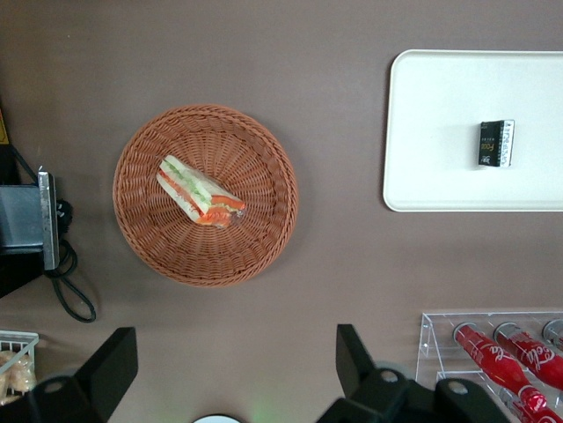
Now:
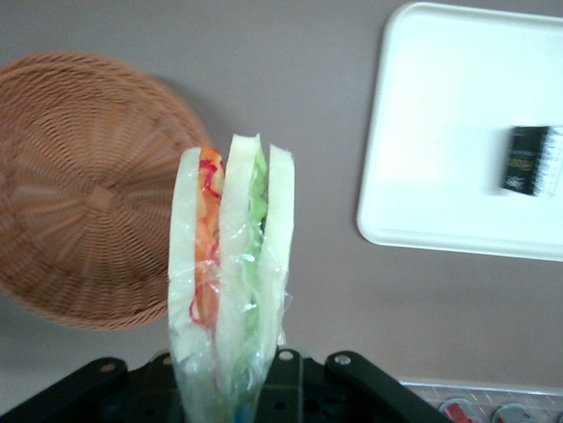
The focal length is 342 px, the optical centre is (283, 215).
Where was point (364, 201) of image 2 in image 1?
[386, 182]
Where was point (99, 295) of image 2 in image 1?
[210, 265]
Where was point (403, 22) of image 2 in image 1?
[401, 62]
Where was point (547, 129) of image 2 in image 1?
[502, 122]
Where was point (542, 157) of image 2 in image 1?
[502, 141]
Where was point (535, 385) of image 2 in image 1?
[521, 306]
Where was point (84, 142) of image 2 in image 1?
[197, 159]
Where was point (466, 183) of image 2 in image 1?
[455, 164]
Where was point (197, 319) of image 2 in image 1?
moved
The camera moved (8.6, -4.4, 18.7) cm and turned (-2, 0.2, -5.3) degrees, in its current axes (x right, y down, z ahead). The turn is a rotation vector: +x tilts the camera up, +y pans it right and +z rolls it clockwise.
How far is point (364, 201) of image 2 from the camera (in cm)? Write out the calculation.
Same point in image 1: (386, 182)
Lens distortion: small
Corrected for the turn = (386, 182) rotated by (2, -0.2, 5.3) degrees = (388, 180)
Shift in x = 388 − 364 = 24 px
Pixels from centre = 388 − 283 = 105 px
Depth = (focal length × move right − pixels from centre × move ahead) / shift = (342 × 8.6 − 105 × 18.7) / 24 = (2941.2 − 1963.5) / 24 = 977.7 / 24 = 40.7 cm
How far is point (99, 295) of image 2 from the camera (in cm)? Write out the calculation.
Same point in image 1: (210, 265)
Lens distortion: small
Corrected for the turn = (210, 265) rotated by (2, -0.2, 5.3) degrees = (205, 246)
Shift in x = 205 − 99 = 106 px
Pixels from centre = 205 − 283 = -78 px
Depth = (focal length × move right − pixels from centre × move ahead) / shift = (342 × 8.6 − (-78) × 18.7) / 106 = (2941.2 − (-1458.6)) / 106 = 4399.8 / 106 = 41.5 cm
